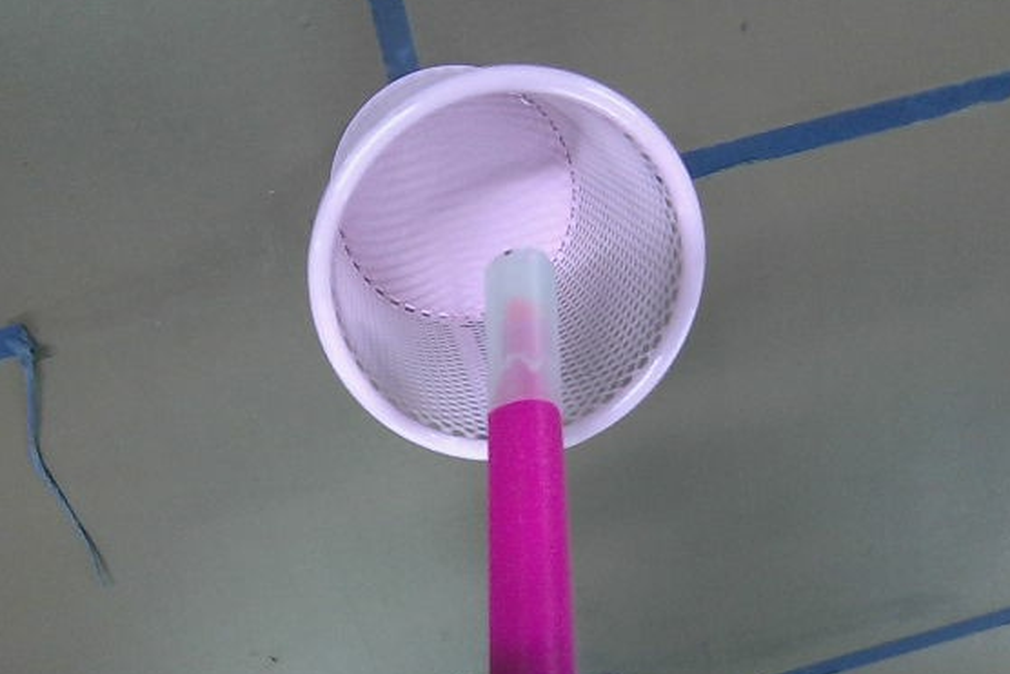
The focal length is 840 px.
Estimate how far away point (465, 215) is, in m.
0.272
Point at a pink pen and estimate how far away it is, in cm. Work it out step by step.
Pixel: (533, 667)
Endpoints: (491, 547), (568, 546)
Size in the image = sqrt((568 - 491)^2 + (547 - 546)^2) = 77 px
Real size ≈ 1.4 cm
Distance from the camera = focal length * real size / size in the image = 840 * 1.4 / 77 = 15.3 cm
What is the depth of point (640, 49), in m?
0.265
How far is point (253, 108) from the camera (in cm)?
25.4
